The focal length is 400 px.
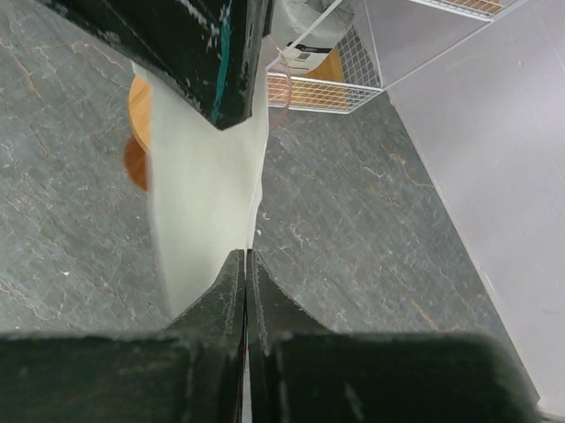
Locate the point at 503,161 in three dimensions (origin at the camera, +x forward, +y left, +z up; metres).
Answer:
(0.614, -0.328, 0.075)

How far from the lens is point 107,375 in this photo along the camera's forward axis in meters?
0.03

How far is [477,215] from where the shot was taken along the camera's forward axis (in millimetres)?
682

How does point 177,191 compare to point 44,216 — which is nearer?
point 177,191

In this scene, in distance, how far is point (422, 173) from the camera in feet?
2.31

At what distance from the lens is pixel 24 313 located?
0.37m

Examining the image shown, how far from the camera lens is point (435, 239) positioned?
0.69 metres

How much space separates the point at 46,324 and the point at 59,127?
21.4 centimetres

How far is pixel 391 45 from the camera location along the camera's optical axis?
66.5 centimetres

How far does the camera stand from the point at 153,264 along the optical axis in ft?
1.46

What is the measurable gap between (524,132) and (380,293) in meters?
0.30

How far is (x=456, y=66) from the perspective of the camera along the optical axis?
24.10 inches

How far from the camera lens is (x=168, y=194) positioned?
0.484 ft

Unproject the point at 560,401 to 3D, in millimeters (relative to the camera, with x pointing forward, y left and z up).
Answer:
(704, -470, -323)

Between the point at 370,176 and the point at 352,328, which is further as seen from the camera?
the point at 370,176

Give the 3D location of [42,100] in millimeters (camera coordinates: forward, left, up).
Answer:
(420, 268, 124)

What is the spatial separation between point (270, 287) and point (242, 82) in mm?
59

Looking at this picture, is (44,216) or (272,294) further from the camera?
(44,216)

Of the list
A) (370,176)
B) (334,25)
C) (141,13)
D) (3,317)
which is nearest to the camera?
(141,13)

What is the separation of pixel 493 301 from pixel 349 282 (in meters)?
0.32

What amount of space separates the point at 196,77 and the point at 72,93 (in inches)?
15.88

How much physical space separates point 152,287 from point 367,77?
1.564 ft

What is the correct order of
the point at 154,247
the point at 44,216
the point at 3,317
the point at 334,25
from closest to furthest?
the point at 3,317 < the point at 44,216 < the point at 154,247 < the point at 334,25
